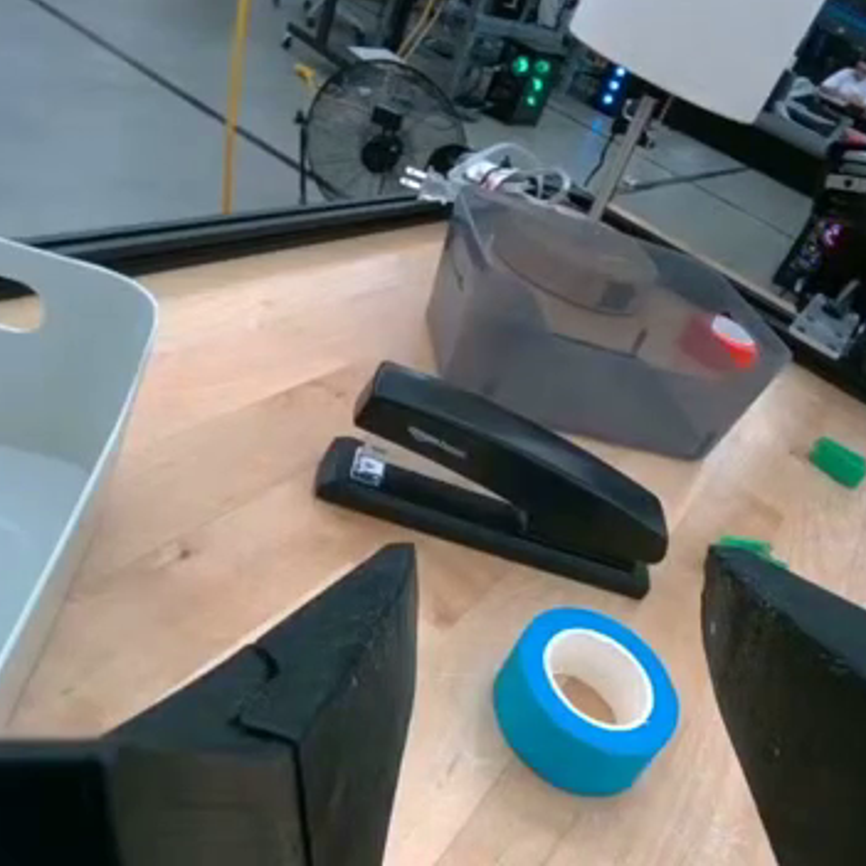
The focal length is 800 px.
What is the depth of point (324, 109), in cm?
290.6
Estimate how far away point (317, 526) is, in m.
0.324
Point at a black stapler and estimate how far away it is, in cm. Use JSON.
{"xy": [576, 524], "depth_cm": 34.5}
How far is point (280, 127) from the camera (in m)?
3.438
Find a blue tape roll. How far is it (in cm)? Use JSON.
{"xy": [585, 756], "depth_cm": 25.7}
